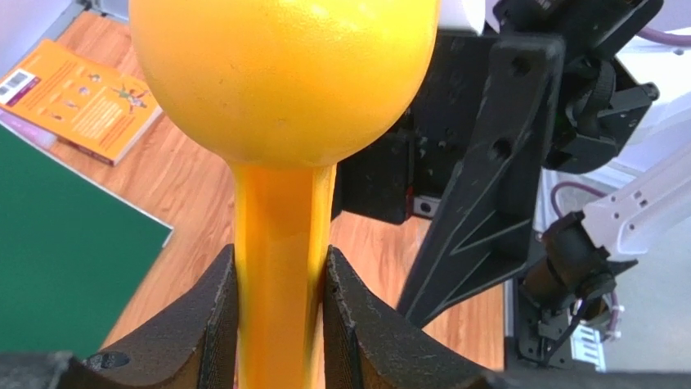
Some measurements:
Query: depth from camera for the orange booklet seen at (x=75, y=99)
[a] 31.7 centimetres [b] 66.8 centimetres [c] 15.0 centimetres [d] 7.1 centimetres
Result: [b]
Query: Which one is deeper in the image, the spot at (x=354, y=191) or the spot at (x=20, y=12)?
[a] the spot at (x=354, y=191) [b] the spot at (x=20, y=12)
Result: [b]
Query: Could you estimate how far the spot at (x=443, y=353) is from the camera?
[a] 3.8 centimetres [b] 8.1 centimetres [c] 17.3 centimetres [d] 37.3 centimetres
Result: [b]
